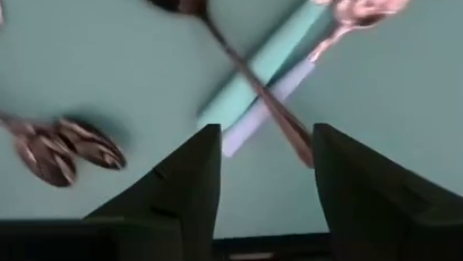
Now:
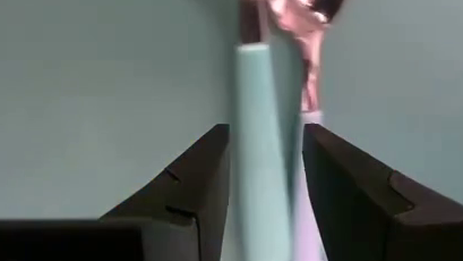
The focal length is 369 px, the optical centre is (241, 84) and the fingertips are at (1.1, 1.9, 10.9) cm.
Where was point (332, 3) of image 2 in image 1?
[367, 20]
